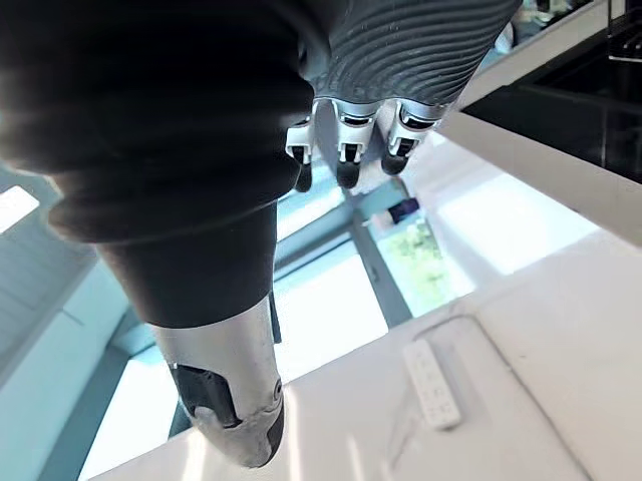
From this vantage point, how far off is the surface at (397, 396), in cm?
70 cm.

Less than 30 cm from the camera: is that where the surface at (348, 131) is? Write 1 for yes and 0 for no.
1

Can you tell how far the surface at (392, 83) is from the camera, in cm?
9 cm.

